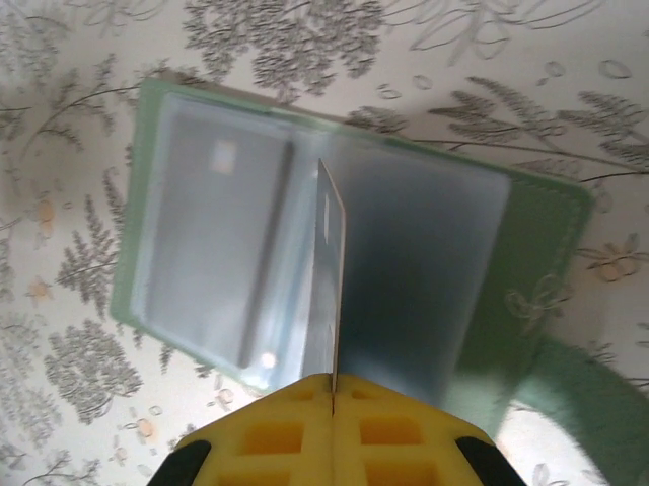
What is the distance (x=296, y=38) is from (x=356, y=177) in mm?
52

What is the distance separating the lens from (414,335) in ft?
0.413

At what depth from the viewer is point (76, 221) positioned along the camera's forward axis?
0.194 m

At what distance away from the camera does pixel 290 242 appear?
0.464ft

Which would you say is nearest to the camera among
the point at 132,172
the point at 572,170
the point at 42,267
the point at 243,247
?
the point at 572,170

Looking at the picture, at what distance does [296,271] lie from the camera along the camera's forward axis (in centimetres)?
14.1

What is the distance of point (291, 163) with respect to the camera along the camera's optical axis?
0.454ft

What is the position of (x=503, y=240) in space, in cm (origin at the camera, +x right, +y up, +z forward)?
(5.0, 0.1, 11.2)

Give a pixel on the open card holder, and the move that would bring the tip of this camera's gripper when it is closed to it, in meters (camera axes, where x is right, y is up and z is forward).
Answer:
(532,254), offset (0.056, 0.032, 0.016)

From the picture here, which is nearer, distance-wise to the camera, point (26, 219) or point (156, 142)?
point (156, 142)

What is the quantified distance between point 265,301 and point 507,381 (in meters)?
0.085

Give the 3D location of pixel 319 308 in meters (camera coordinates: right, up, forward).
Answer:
(-0.002, -0.021, 0.126)

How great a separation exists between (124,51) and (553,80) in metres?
0.165

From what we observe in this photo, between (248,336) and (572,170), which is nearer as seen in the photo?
(572,170)

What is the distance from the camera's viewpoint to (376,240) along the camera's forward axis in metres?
0.128

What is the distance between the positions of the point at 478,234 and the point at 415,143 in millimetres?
33

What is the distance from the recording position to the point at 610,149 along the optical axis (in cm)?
9.9

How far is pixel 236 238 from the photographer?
151 mm
